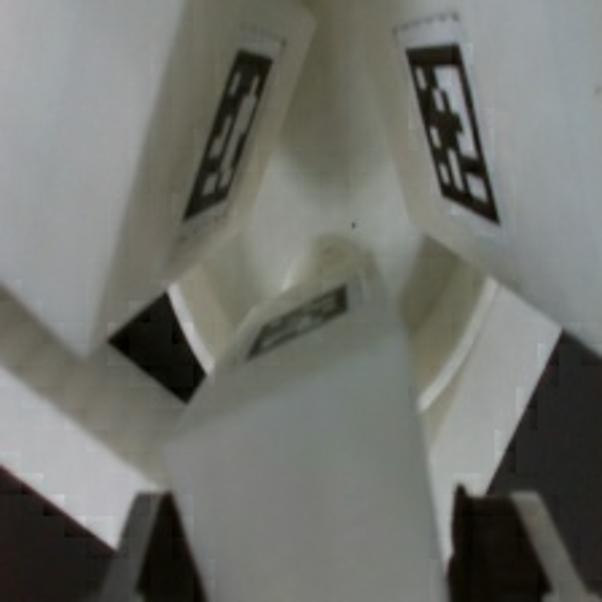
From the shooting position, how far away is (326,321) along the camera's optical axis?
7.6 centimetres

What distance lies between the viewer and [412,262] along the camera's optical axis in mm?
143

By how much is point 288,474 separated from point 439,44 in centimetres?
4.9

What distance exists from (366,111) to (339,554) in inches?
3.57

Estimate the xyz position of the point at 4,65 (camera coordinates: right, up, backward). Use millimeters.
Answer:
(-35, 15, -49)

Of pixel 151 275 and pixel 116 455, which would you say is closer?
pixel 151 275

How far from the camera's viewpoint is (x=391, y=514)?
0.199 ft

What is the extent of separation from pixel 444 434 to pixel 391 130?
2.22 inches

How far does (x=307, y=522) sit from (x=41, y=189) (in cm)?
4.3

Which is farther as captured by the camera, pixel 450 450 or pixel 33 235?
pixel 450 450

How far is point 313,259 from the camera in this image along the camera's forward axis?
0.469 ft

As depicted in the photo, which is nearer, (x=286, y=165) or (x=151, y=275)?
(x=151, y=275)

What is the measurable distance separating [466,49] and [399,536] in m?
0.043

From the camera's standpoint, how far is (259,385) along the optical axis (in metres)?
0.064

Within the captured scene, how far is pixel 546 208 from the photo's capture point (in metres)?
0.061

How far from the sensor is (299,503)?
0.061 meters

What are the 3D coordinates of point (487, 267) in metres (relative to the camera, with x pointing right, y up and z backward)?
(0.036, 0.003, -0.085)

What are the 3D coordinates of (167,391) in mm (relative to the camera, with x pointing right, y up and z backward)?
(-53, -20, -163)

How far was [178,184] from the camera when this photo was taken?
0.066 meters

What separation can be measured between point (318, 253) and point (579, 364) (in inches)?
3.98

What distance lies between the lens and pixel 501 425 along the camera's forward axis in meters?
0.131
